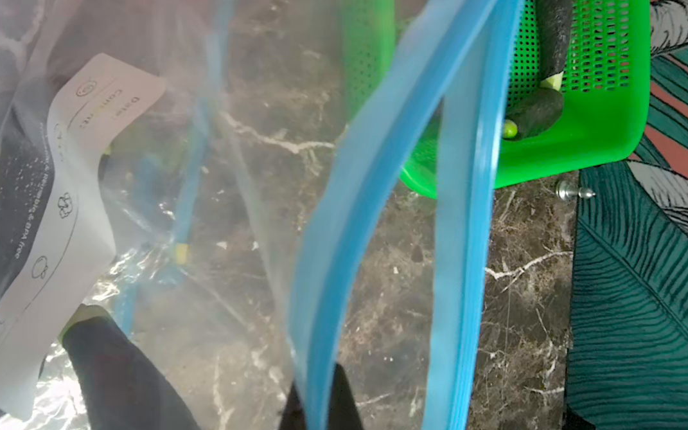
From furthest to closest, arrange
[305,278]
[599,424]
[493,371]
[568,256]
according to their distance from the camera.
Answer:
[599,424], [568,256], [493,371], [305,278]

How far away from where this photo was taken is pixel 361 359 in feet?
1.366

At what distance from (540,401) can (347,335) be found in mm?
332

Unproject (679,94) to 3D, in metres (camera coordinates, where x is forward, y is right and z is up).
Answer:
(0.581, 0.444, 0.153)

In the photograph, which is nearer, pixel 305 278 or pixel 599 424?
pixel 305 278

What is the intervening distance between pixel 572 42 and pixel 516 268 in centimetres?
26.0

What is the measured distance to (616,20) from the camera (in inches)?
18.60

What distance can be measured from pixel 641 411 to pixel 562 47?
0.462 meters

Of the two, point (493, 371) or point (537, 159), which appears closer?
point (537, 159)

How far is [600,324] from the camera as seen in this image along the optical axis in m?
0.673

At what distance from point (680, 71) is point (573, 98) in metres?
0.196

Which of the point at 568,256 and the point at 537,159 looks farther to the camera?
the point at 568,256

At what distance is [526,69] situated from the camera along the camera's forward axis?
49.8 cm

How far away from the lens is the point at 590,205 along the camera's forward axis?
677 millimetres

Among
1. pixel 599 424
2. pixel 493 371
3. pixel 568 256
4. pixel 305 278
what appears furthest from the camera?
pixel 599 424

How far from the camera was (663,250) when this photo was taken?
0.606 m

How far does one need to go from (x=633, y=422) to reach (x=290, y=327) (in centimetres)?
72.2

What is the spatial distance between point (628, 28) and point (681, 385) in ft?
1.375

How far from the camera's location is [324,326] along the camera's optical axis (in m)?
0.078

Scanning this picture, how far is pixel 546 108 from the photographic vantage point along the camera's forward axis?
0.473 m

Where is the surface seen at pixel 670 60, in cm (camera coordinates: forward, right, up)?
(58.7, 44.1, 19.9)

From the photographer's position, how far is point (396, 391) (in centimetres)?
44.8

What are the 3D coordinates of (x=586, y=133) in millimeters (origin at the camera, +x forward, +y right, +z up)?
(476, 261, 85)
